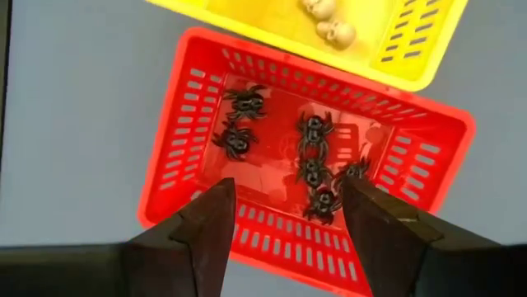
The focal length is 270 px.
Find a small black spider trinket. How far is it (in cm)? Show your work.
Position in the image: (324, 202)
Endpoints: (319, 219), (328, 189)
Apparent size = sqrt((328 - 319)^2 + (219 - 189)^2) = 31 px
True size ≈ 2.4 cm
Depth = focal length * true size / apparent size = 270 * 2.4 / 31 = 20.9 cm
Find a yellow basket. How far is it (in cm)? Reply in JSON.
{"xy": [405, 27], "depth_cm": 15.7}
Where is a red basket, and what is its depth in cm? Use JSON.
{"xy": [412, 133], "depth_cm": 16.6}
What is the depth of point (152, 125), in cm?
20.3
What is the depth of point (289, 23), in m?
0.180
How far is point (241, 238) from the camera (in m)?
0.163
